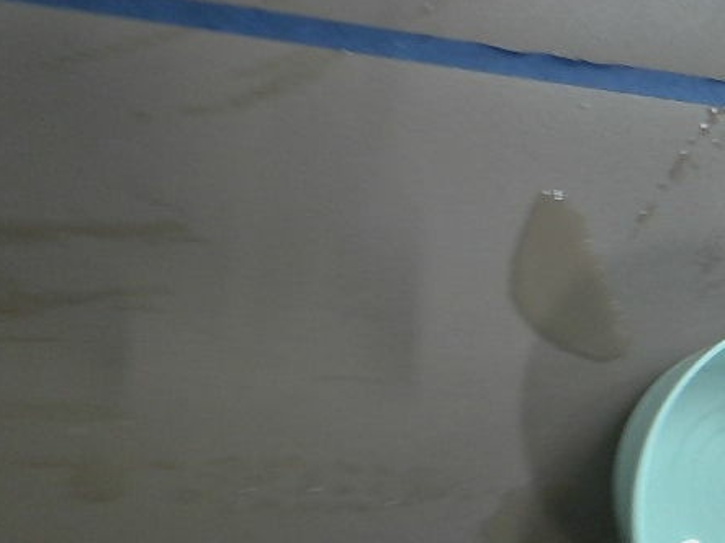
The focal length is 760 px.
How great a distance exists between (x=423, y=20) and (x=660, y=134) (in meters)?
0.091

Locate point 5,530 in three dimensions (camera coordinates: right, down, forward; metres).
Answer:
(-0.108, 0.079, 0.243)

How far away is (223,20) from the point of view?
253 millimetres

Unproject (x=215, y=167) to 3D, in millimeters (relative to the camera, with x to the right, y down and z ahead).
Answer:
(-48, -34, 251)

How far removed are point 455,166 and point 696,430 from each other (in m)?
0.118

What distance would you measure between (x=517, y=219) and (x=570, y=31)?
69mm

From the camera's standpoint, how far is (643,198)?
25.5 cm

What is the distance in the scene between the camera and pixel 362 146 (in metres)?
0.253

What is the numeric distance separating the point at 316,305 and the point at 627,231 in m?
0.108

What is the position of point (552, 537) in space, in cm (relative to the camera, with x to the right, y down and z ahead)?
(6.2, 8.7, 24.9)

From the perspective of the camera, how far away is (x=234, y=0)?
0.830ft

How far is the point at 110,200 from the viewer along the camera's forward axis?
0.816 ft

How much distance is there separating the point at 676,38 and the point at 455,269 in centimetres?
11.4

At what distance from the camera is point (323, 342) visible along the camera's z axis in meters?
0.249

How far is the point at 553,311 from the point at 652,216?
1.88 inches

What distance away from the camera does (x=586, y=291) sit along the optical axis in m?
0.253

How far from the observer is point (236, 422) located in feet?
0.811

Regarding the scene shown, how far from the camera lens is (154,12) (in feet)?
0.826
